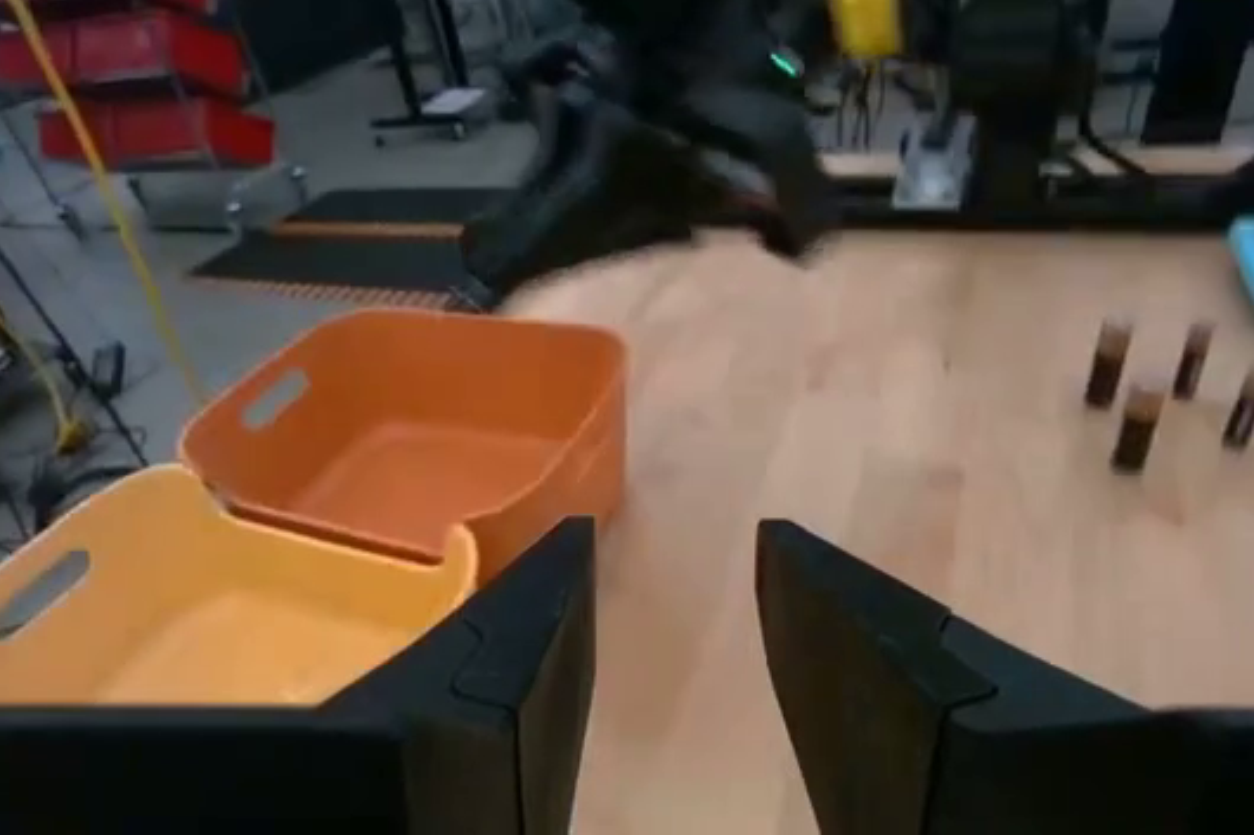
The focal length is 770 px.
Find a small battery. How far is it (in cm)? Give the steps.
Location: (1113, 348)
Edge pixels: (1097, 408), (1118, 323)
Size in the image = √((1118 − 1097)² + (408 − 323)²) = 88 px
Actual size ≈ 4.7 cm
Depth = focal length × actual size ÷ size in the image = 770 × 4.7 ÷ 88 = 41.1 cm
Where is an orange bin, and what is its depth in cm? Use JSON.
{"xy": [422, 422], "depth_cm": 47.3}
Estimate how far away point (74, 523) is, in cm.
33.0
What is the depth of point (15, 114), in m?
3.928
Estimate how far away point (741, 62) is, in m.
0.273
